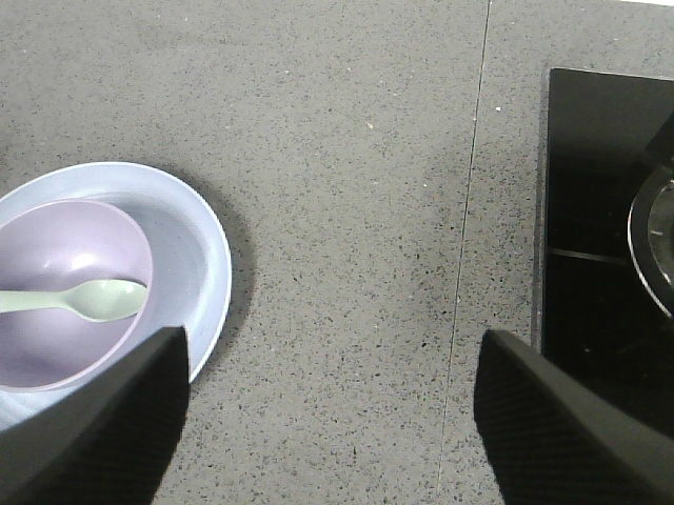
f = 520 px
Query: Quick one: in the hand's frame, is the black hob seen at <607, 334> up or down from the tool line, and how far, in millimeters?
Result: Shift 124 millimeters down.
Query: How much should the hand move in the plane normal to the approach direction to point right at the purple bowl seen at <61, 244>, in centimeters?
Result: Move 21.3 centimeters left and 8.3 centimeters down.
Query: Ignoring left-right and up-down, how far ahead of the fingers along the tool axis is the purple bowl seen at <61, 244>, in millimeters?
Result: Around 282 millimeters forward.
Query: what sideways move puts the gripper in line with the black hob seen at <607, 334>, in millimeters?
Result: Estimate: 189 millimeters right.
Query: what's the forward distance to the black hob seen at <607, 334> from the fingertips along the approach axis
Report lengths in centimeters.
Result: Around 21.3 centimeters forward.
